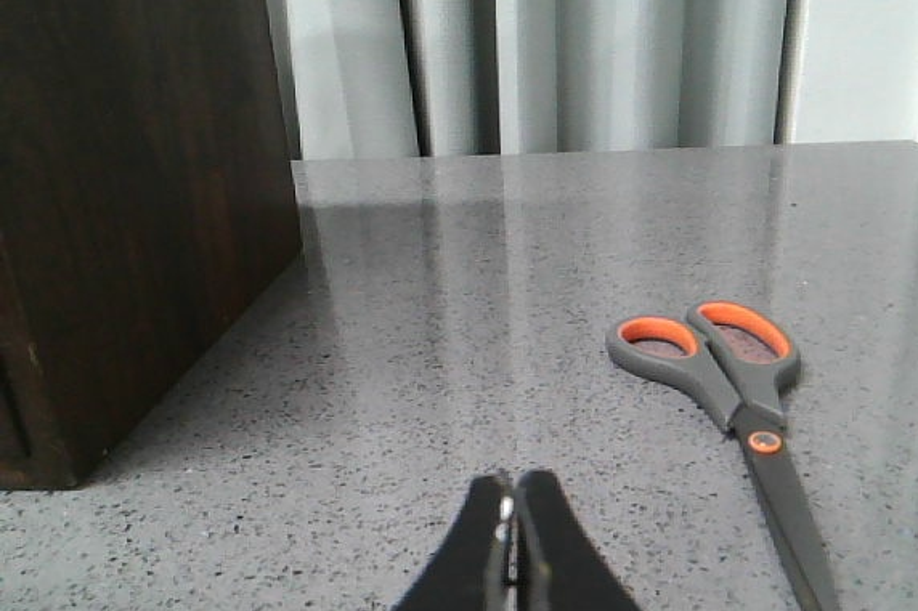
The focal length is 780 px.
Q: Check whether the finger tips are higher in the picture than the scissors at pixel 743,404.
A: no
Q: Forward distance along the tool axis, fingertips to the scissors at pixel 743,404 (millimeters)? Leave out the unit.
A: 166
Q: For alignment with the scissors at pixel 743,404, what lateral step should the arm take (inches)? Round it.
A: 3 to the right
